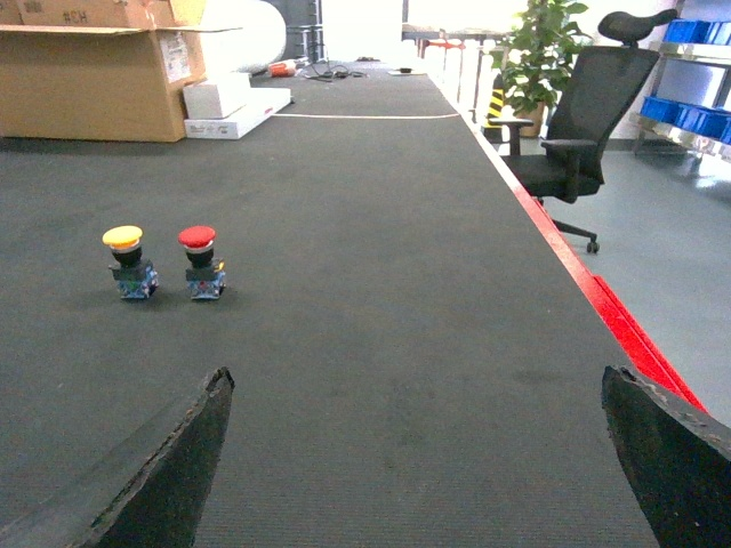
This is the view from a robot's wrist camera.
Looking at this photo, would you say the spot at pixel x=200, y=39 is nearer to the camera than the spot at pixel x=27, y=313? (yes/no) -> no
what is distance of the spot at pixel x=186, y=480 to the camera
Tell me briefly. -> About 0.081 m.
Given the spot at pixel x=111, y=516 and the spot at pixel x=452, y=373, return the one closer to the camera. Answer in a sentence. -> The nearer one is the spot at pixel x=111, y=516.
